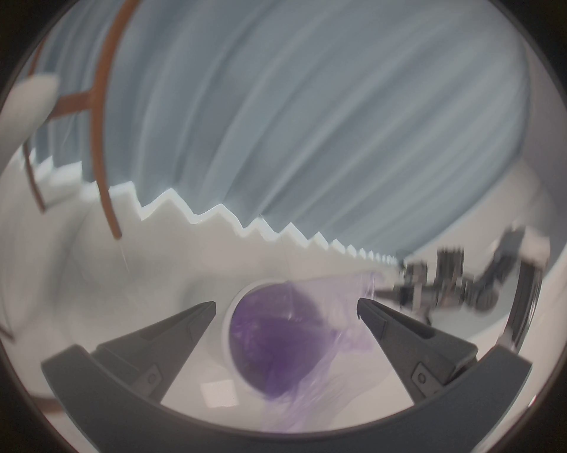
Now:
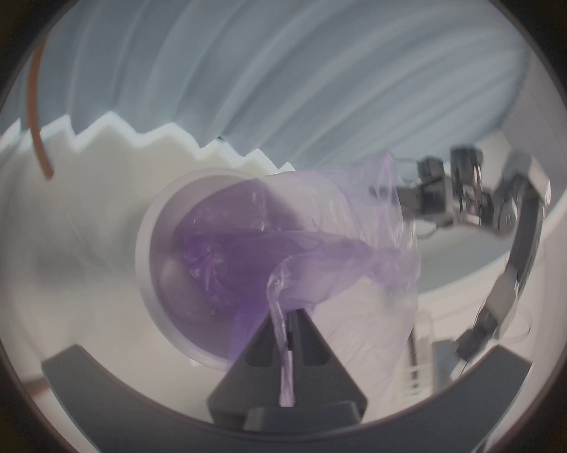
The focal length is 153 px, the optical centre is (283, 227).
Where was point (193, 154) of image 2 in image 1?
[237, 231]
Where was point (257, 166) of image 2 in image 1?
[290, 238]
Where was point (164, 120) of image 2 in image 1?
[215, 203]
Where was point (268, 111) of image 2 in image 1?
[299, 200]
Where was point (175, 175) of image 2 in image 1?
[224, 250]
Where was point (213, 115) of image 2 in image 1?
[255, 206]
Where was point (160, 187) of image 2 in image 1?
[213, 261]
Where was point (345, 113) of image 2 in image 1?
[365, 193]
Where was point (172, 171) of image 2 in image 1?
[221, 247]
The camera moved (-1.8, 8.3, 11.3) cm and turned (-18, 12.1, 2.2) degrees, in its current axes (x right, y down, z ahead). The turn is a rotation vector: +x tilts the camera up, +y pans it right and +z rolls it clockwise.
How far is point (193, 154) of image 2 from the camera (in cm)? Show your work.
Same point in image 1: (237, 231)
Lens distortion: too large to triangulate
Depth by eye: about 43.1 cm
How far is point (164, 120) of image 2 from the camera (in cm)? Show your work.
Same point in image 1: (215, 203)
Lens distortion: too large to triangulate
Depth by eye: about 33.3 cm
